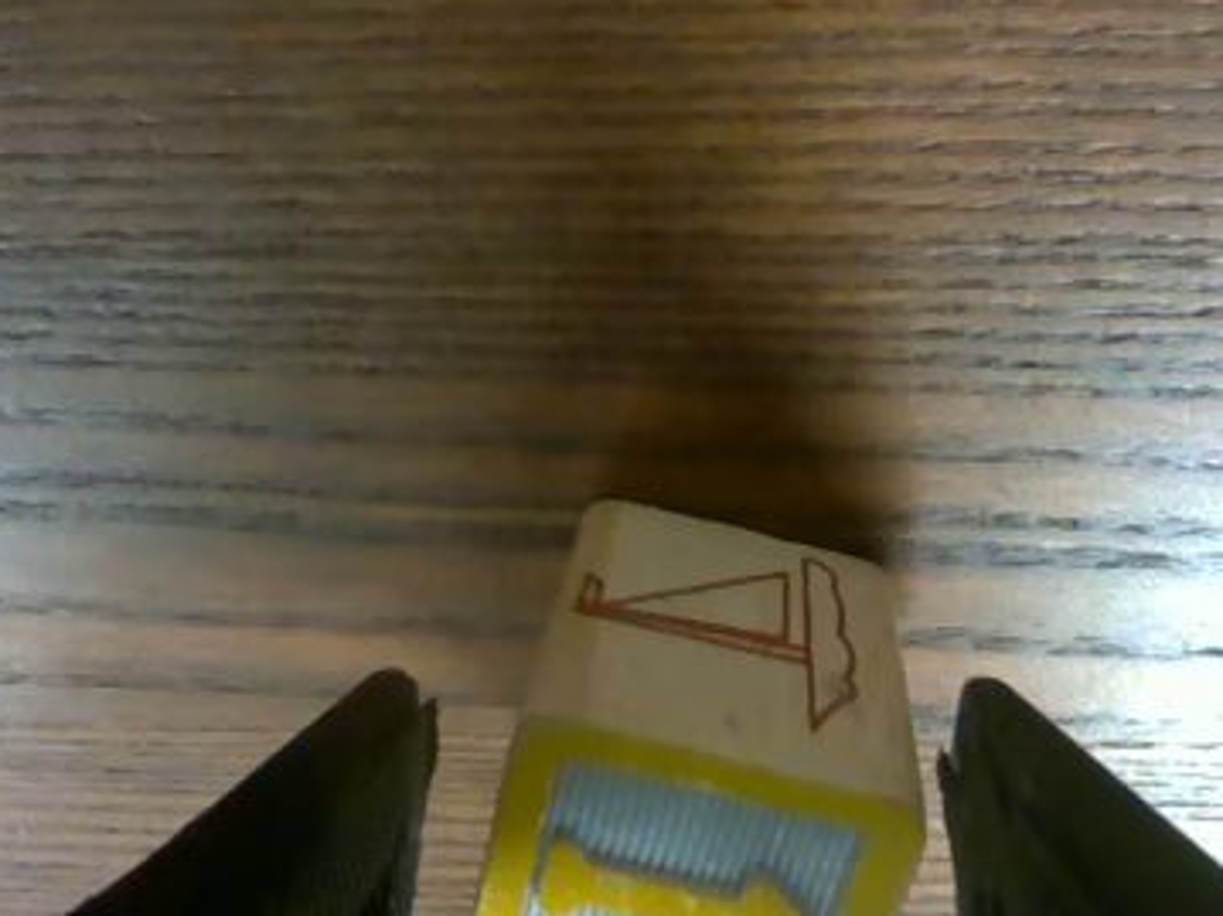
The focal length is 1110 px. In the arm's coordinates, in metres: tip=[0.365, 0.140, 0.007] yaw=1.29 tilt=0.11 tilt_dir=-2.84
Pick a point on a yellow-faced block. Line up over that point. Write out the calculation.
Yellow-faced block: pixel (710, 812)
Going straight down, the gripper lands at: (679, 731)
Error right in the picture ≈ 0.003 m
Error up in the picture ≈ 0.006 m (as if seen from straight overhead; perspective puts the point's pixel below the landing spot)
Picture right, in the arm's axes = (cos(yaw), sin(yaw)) = (cos(1.29), sin(1.29)) = (0.277, 0.961)
Picture up, in the arm's axes = (-sin(yaw), cos(yaw)) = (-0.961, 0.277)
Move = error right × picture right + error up × picture up = 0.003 × (0.277, 0.961) + 0.006 × (-0.961, 0.277) = (-0.005, 0.005) m
New position = tip + move = (0.365, 0.140) + (-0.005, 0.005) = (0.360, 0.145) m
Distance to move = √((-0.005)² + 0.005²) = 0.007 m
Lined up to begin with (within 0.02 m)? 0.007 < 0.02, so yes
